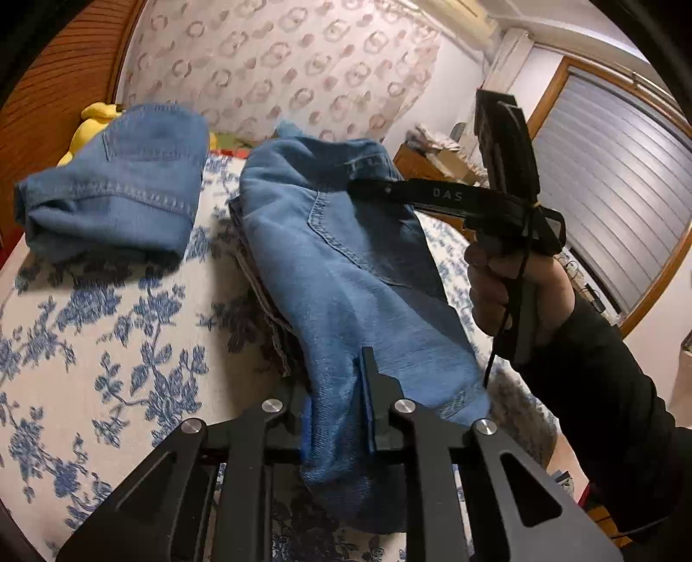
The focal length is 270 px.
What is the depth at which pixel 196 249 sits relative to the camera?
193 mm

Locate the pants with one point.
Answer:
(346, 276)

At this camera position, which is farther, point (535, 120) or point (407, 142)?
point (407, 142)

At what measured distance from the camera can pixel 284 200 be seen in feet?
0.568

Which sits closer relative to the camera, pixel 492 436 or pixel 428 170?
pixel 492 436

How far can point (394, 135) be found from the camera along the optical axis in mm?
1917

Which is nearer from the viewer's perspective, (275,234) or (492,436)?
(492,436)

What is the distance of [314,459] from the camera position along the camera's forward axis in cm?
8.4

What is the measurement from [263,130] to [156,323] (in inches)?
76.47

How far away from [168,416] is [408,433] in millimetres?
117

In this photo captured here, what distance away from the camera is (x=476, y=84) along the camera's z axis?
160.7cm

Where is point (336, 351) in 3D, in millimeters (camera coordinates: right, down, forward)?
(-2, 24, 112)

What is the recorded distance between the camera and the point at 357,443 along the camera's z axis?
8.9 centimetres

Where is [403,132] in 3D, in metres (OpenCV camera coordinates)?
(0.522, -1.332, 1.910)

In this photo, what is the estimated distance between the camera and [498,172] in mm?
169

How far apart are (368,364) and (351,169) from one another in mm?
171

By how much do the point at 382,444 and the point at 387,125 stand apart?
88.49 inches

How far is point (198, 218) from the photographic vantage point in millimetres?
218

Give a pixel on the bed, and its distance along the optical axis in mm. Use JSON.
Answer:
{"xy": [108, 328], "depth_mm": 119}
